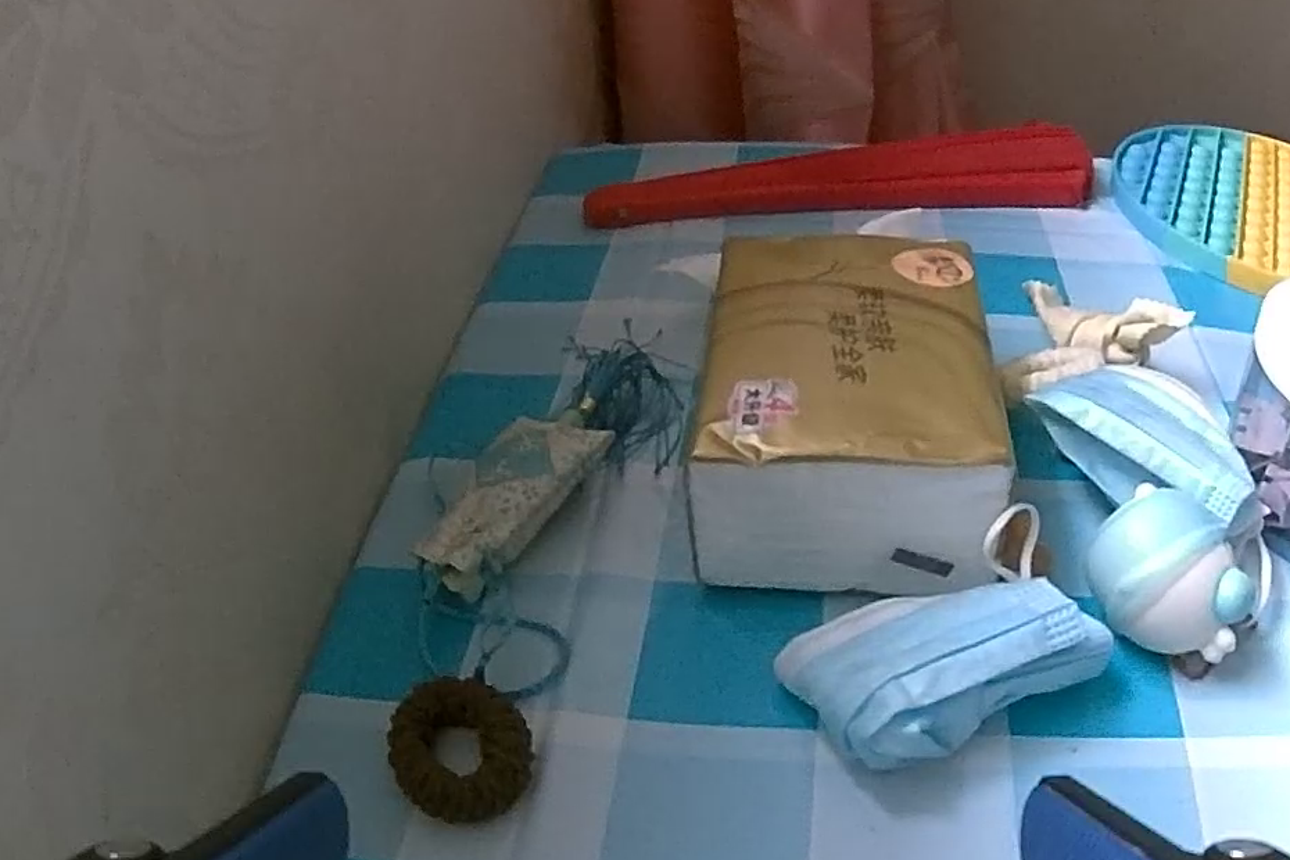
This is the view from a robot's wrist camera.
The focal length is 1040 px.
Operator: Imagine looking back at the camera from the far side of the scene. Would the mask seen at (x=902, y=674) be on your left or right compared to the brown hair scrunchie?
Robot: left
Operator: After img = np.fliplr(img), which side of the mask is the brown hair scrunchie on, right or left?
Robot: right
